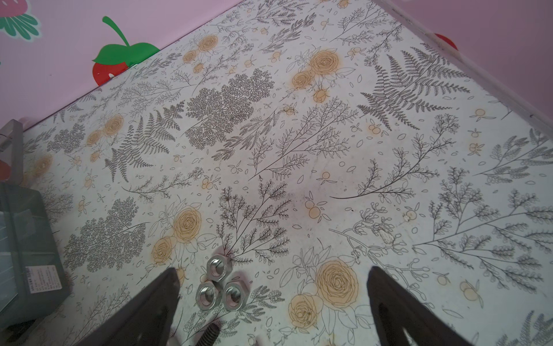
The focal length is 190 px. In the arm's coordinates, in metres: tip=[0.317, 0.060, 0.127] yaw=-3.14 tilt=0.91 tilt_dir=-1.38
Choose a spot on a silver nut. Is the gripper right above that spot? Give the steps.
Silver nut: at (235, 292)
Going straight down, the gripper lands at: (300, 271)
Gap right in the picture: about -0.069 m
Gap up in the picture: about -0.020 m
Picture right, in the arm's axes = (cos(yaw), sin(yaw)) = (cos(-3.14), sin(-3.14)) = (-1.000, -0.002)
Picture up, in the arm's axes = (-sin(yaw), cos(yaw)) = (0.002, -1.000)
Move = gap right * picture right + gap up * picture up = -0.069 * (-1.000, -0.002) + (-0.020) * (0.002, -1.000) = (0.069, 0.020) m
New position = tip + move = (0.317, 0.060) + (0.069, 0.020) = (0.386, 0.080) m
Distance to move = sqrt(0.069^2 + 0.020^2) = 0.072 m
Lined up (within 0.02 m)? 0.072 >= 0.02, so no
